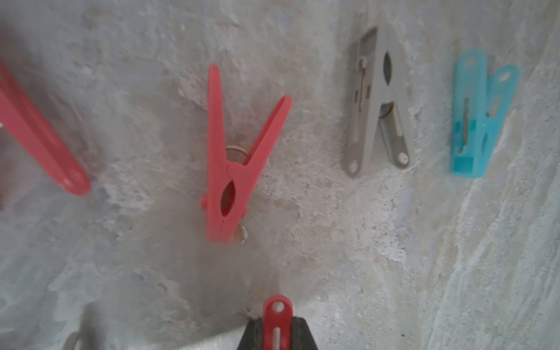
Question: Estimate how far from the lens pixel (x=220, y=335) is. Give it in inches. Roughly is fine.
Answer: 4

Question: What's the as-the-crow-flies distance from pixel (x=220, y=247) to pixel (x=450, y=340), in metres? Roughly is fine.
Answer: 0.16

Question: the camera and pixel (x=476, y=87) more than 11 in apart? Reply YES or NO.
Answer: NO.

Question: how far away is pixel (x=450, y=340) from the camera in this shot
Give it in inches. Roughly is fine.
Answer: 6

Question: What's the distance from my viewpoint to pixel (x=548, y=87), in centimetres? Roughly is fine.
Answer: 15

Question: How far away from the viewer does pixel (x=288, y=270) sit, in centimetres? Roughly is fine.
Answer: 10

